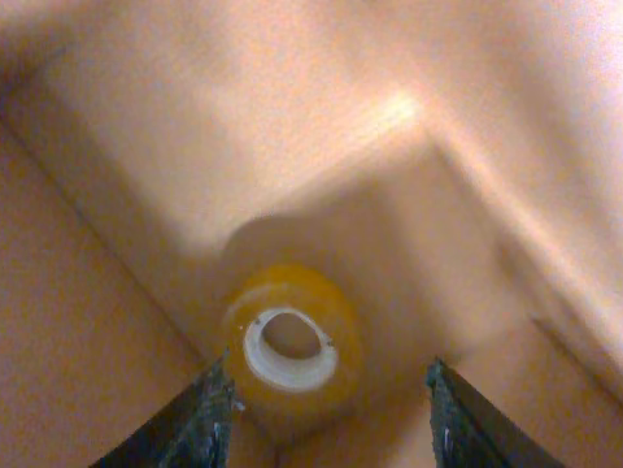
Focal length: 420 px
The yellow tape roll located at (300, 388) lies roughly 83 millimeters from the fingertips.
